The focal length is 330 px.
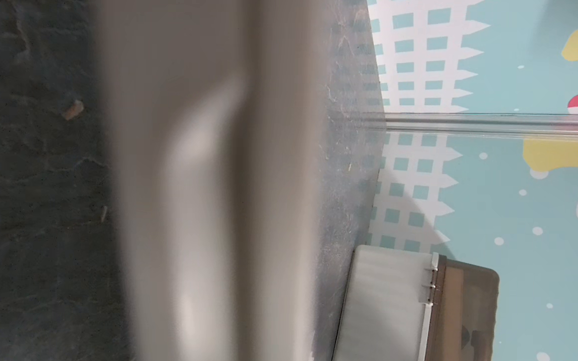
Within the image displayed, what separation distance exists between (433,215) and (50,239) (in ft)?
2.596

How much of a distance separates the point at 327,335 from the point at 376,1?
49.1cm

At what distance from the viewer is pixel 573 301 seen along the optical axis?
2.185 ft

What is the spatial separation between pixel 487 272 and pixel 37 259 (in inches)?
24.43

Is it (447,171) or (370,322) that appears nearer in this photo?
(370,322)

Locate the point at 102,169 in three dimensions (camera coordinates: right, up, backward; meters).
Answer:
(-0.074, 0.004, -0.123)

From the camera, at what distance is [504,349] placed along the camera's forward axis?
67.0cm

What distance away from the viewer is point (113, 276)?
13.1 centimetres

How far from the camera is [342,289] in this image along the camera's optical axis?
23.36 inches

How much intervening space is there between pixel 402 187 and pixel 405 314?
1.089 ft

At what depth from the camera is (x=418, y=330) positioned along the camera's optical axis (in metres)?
0.551

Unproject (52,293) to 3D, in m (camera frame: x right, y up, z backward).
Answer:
(-0.085, -0.038, -0.106)

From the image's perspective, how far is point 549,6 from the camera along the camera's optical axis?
1.761ft

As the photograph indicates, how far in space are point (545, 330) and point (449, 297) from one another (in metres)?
0.238

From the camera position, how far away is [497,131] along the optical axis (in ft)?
2.621

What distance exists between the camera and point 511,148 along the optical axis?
784mm

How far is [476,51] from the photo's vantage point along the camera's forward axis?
2.082ft

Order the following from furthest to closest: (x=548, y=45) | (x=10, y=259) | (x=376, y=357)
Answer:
1. (x=548, y=45)
2. (x=376, y=357)
3. (x=10, y=259)

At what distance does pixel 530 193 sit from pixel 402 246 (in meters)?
0.252

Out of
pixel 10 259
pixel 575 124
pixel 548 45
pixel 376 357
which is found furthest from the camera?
pixel 575 124

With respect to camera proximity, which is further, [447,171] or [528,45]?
[447,171]

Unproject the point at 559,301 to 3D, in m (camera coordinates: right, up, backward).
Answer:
(0.478, -0.208, -0.671)

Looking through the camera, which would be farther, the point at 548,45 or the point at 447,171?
the point at 447,171
